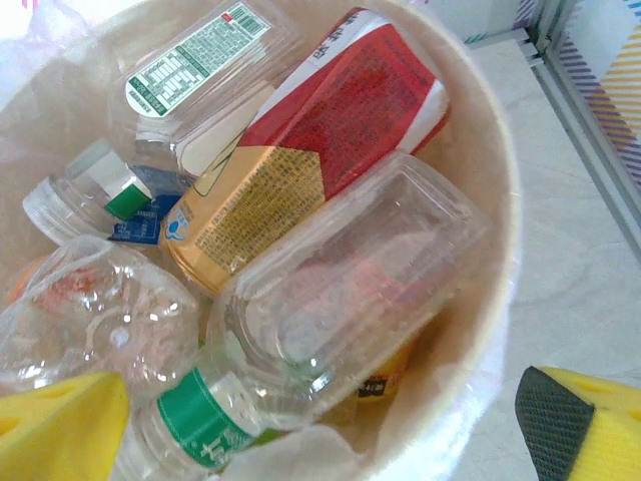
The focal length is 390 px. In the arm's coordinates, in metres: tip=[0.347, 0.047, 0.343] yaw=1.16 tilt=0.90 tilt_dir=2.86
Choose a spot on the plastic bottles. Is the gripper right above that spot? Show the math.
Plastic bottles: pixel (331, 291)
Going straight down, the gripper lands at: (345, 400)
Gap right in the image: about -0.003 m
Gap up in the image: about 0.036 m
Image right, in the arm's axes = (cos(yaw), sin(yaw)) = (cos(1.16), sin(1.16)) = (0.399, 0.917)
Image up, in the arm's axes = (-sin(yaw), cos(yaw)) = (-0.917, 0.399)
Move = gap right * image right + gap up * image up = -0.003 * (0.399, 0.917) + 0.036 * (-0.917, 0.399) = (-0.034, 0.012) m
New position = tip + move = (0.347, 0.047) + (-0.034, 0.012) = (0.313, 0.059) m
Distance to move = sqrt((-0.034)^2 + 0.012^2) = 0.036 m
Lined up (within 0.02 m)? 0.036 >= 0.02, so no
